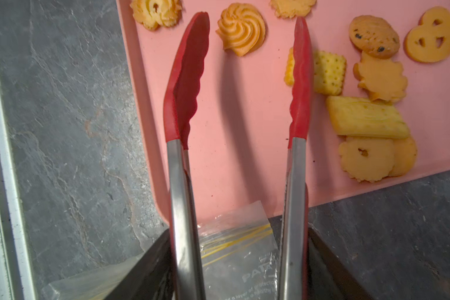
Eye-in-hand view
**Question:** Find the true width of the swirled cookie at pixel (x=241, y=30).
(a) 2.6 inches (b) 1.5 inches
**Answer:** (b) 1.5 inches

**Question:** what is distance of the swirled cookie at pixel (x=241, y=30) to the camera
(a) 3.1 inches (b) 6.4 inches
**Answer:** (b) 6.4 inches

